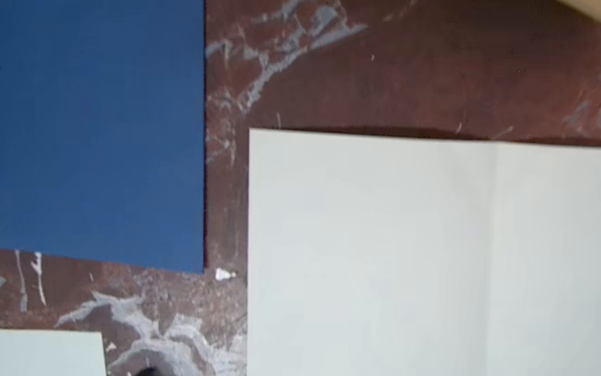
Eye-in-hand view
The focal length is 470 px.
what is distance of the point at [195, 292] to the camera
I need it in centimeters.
~21.4 cm
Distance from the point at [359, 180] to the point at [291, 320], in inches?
~2.4 in
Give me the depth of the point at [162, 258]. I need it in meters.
~0.211 m
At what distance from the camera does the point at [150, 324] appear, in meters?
~0.224 m
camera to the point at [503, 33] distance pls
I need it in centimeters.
~14.9 cm
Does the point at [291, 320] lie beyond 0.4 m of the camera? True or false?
false
